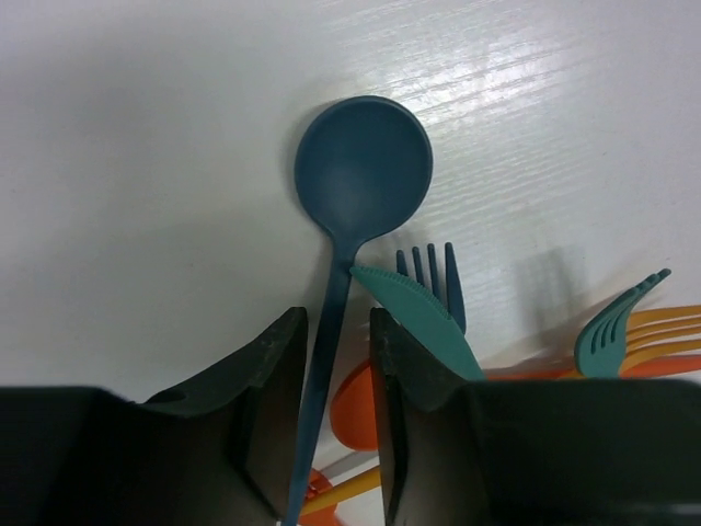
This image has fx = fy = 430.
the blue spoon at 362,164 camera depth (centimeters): 12.2
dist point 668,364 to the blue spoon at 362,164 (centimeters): 15.3
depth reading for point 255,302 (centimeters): 14.3
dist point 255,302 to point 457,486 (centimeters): 11.0
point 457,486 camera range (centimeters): 4.2
